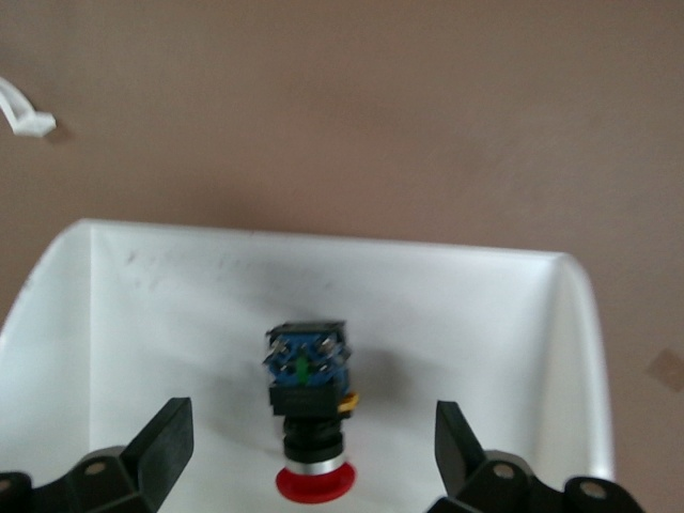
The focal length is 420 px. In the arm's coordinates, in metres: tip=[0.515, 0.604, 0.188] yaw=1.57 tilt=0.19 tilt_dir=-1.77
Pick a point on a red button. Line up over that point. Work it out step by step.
Red button: at (311, 429)
Going straight down, the gripper lands at: (332, 381)
Offset right in the image ≈ -0.009 m
Offset up in the image ≈ -0.021 m
Image right, in the arm's axes = (cos(yaw), sin(yaw)) = (cos(1.57), sin(1.57)) = (0.001, 1.000)
Image up, in the arm's axes = (-sin(yaw), cos(yaw)) = (-1.000, 0.001)
Move = offset right * image right + offset up * image up = -0.009 * (0.001, 1.000) + (-0.021) * (-1.000, 0.001) = (0.021, -0.009) m
Target = tip + move = (0.515, 0.604) + (0.021, -0.009) = (0.536, 0.595) m
Distance to move = sqrt(0.021^2 + (-0.009)^2) = 0.023 m
Lined up before the move (within 0.02 m)? 0.023 >= 0.02, so no
